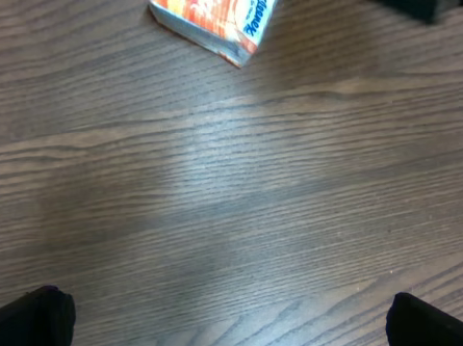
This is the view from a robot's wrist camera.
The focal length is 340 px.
The distance from the gripper fingertips to the orange box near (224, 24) is what, in mm?
183 millimeters.
